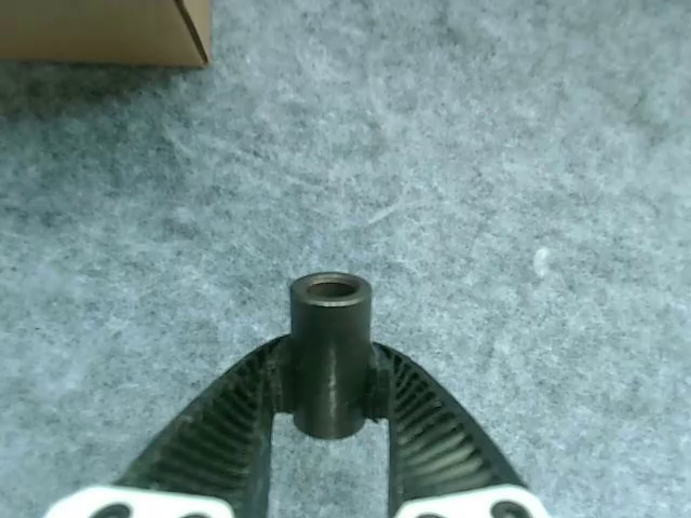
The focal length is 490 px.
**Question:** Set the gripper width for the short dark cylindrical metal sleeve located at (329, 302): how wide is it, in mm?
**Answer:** 18

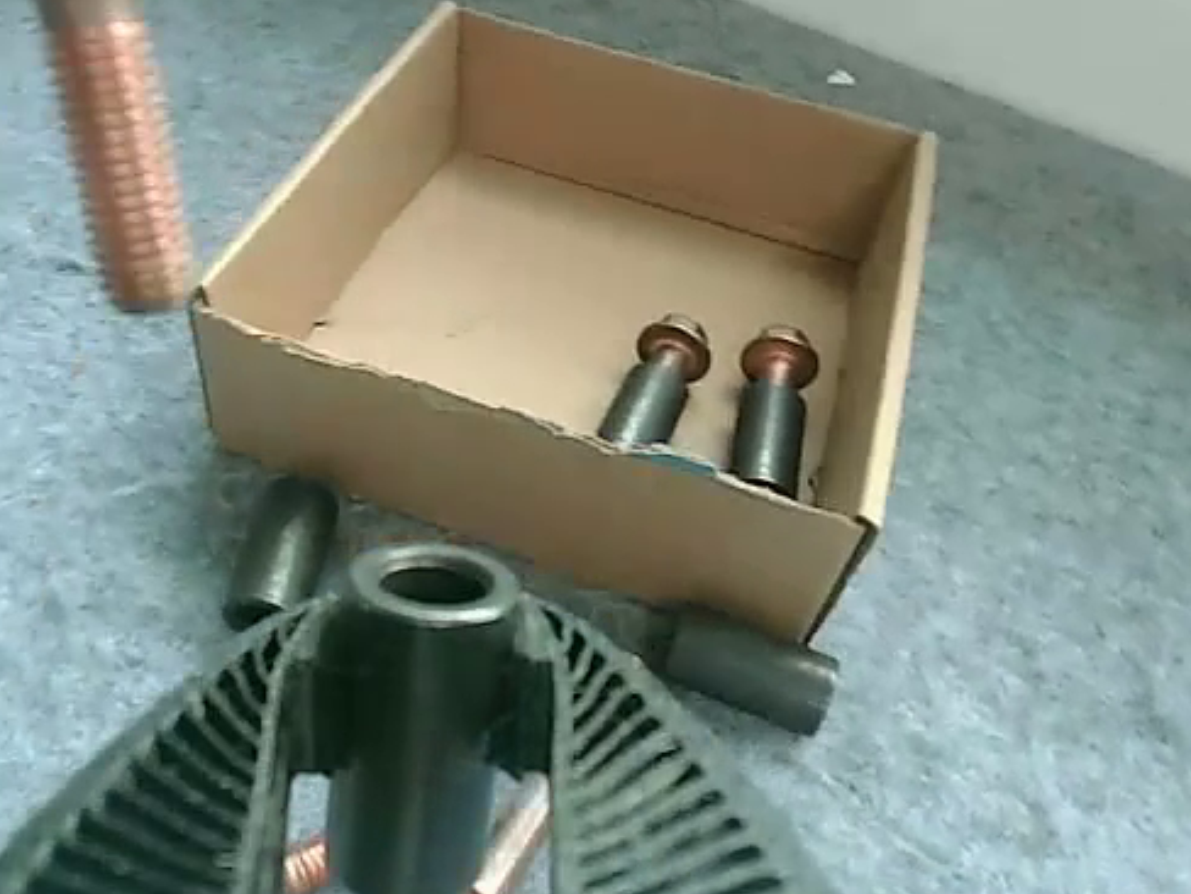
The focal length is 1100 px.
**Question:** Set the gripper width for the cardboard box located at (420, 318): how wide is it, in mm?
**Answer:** 152

